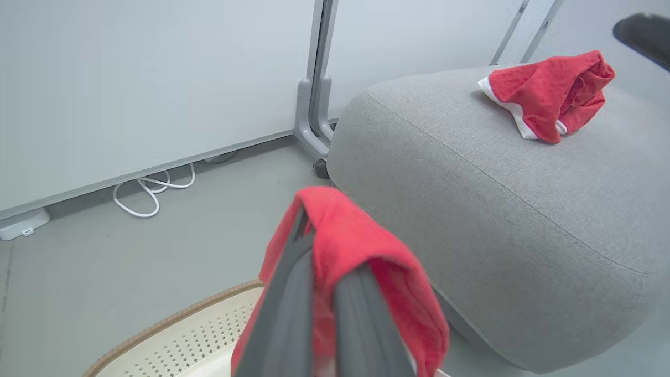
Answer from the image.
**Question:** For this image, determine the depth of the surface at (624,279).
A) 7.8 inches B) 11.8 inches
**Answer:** B

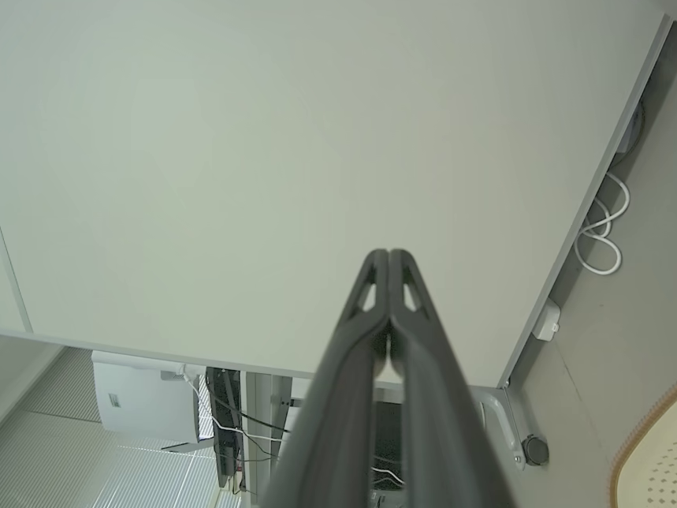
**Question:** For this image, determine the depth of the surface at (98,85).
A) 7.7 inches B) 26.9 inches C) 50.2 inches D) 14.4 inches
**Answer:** B

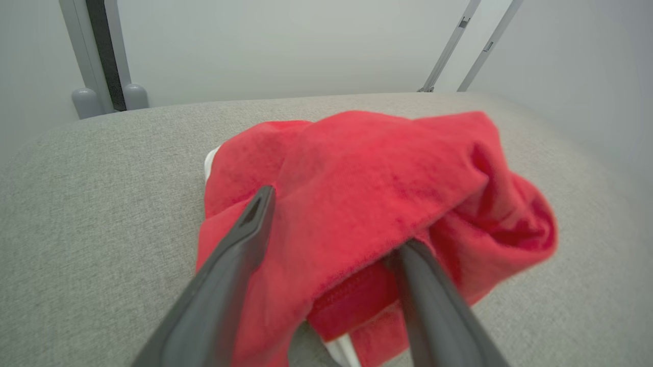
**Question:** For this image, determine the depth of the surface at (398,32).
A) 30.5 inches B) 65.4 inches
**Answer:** A

